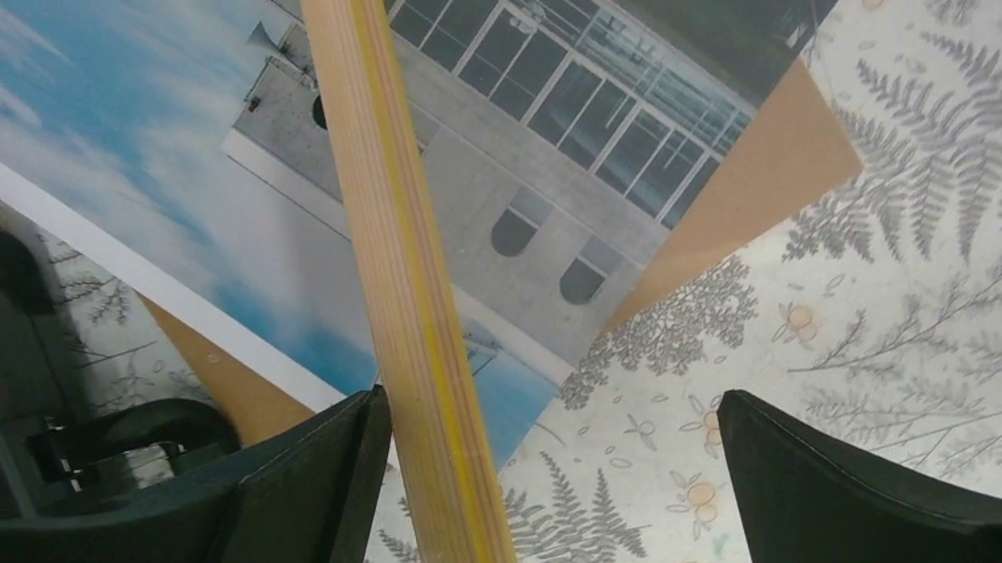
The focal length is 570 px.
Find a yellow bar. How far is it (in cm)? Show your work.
Position in the image: (404, 355)
Edge pixels: (372, 328), (454, 310)
Apparent size = √((454 - 372)² + (328 - 310)²) = 84 px
Real size ≈ 2.2 cm
Distance from the camera = focal length × real size / apparent size = 570 × 2.2 / 84 = 14.9 cm
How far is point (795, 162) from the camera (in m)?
0.245
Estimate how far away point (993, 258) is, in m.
0.253
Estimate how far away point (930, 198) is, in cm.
25.1
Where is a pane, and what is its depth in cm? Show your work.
Position in the image: (561, 106)
Edge pixels: (541, 136), (587, 71)
Apparent size = √((587 - 541)² + (136 - 71)²) = 80 px
Real size ≈ 3.3 cm
Distance from the camera = focal length × real size / apparent size = 570 × 3.3 / 80 = 23.5 cm
